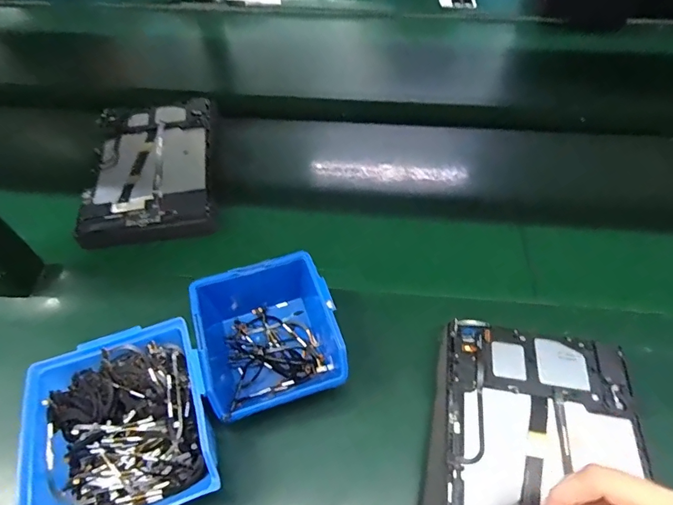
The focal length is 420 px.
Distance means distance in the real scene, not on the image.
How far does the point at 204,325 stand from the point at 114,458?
0.119m

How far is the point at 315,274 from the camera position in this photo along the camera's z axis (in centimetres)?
38.8

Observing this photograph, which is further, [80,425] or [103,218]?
[103,218]

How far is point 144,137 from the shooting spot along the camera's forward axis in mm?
593

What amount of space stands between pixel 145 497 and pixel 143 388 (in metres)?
0.079

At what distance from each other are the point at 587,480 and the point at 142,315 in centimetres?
41.2

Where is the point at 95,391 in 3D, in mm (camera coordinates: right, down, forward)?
(-193, 112, 336)

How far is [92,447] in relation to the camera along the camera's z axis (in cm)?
32.2

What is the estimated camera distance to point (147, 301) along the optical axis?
459mm

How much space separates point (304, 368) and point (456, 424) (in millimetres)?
140

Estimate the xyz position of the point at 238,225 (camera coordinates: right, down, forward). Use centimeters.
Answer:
(-11.8, -3.2, 50.7)

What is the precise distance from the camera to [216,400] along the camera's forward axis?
32.9 cm

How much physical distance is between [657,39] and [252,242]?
0.871 m

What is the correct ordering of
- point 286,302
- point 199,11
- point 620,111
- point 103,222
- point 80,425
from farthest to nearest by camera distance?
point 199,11
point 620,111
point 103,222
point 286,302
point 80,425

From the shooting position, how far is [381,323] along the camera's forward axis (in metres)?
0.436

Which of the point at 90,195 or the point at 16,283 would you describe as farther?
the point at 90,195

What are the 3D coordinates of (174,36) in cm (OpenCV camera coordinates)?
(-34.8, -46.2, 89.9)

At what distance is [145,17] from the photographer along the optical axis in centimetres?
88.2

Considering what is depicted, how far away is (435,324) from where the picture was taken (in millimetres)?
435

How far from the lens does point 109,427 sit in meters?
0.329

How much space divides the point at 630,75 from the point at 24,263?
3.083ft

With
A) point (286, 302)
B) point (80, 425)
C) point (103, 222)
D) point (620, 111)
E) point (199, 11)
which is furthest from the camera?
point (199, 11)

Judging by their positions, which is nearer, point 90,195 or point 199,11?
point 90,195
